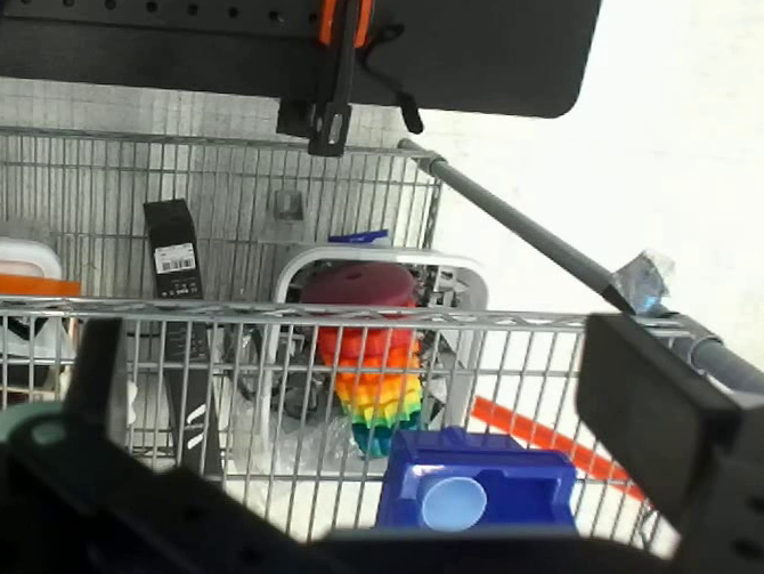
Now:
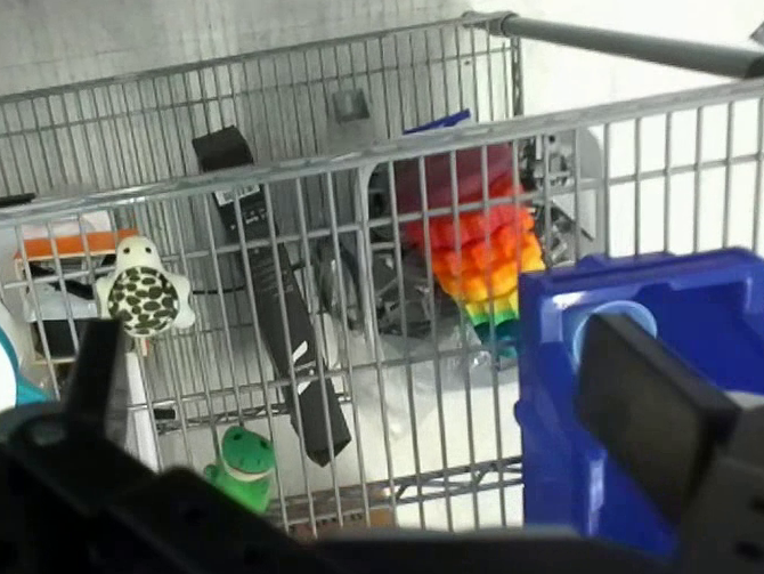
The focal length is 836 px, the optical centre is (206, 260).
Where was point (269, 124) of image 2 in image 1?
[214, 203]
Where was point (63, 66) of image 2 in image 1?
[39, 104]
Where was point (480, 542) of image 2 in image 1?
on the gripper
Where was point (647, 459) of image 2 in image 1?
on the gripper
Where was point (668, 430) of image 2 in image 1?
on the gripper
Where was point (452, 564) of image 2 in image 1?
on the gripper
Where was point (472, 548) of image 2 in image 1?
on the gripper
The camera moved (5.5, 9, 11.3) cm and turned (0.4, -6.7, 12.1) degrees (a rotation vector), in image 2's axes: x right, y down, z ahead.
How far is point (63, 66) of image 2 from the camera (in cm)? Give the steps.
Same point in image 1: (39, 104)
Lens distortion: small
Without the rotation = (39, 104) rotated by (-0.4, 6.7, -12.1) degrees = (111, 140)
Parallax in y = 140 − 66 = 74 px
Pixels from centre = 140 − 260 = -120 px
Depth = (focal length × move down − pixels from centre × move ahead) ÷ parallax = (836 × 9 − (-120) × 11.3) ÷ 74 = (7524 − (-1356)) ÷ 74 = 8880 ÷ 74 = 120.0 cm
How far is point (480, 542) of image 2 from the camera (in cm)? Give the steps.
Same point in image 1: it moves with the camera, so can't triangulate
Estimated depth ≈ 9.9 cm
